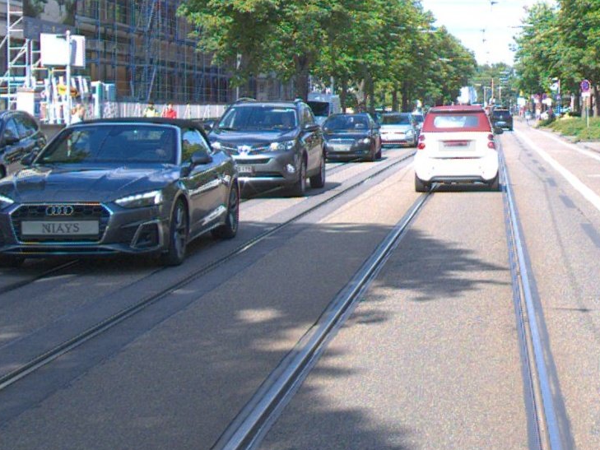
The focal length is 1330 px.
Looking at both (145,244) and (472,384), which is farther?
(145,244)

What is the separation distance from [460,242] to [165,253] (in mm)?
3693

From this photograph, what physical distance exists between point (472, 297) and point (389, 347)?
7.44ft

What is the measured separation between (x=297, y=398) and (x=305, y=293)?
408cm

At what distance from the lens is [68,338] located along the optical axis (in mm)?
9369

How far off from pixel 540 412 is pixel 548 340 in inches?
83.9

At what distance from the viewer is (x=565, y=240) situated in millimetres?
15248

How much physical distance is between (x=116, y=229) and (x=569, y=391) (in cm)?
653

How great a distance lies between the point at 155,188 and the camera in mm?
13256

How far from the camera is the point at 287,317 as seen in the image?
9.94 meters

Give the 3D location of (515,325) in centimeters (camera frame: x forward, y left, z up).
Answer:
(943, -153, -69)

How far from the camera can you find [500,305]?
10335mm

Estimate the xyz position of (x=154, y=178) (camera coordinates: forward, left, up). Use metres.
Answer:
(13.27, 1.39, 0.43)

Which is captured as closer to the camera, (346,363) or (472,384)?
(472,384)

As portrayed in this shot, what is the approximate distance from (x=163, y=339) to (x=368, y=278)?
3396mm

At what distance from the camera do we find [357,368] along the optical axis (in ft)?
26.5

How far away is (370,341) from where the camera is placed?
8918 millimetres

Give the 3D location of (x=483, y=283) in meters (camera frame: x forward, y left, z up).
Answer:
(11.77, -1.62, -0.50)

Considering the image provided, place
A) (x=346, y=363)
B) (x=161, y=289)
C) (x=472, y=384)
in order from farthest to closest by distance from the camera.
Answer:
(x=161, y=289), (x=346, y=363), (x=472, y=384)

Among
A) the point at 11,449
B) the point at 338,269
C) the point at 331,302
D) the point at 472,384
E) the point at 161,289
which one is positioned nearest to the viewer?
the point at 11,449

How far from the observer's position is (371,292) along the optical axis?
11.3 metres

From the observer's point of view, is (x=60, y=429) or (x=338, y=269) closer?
(x=60, y=429)

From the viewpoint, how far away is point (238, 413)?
6924 mm
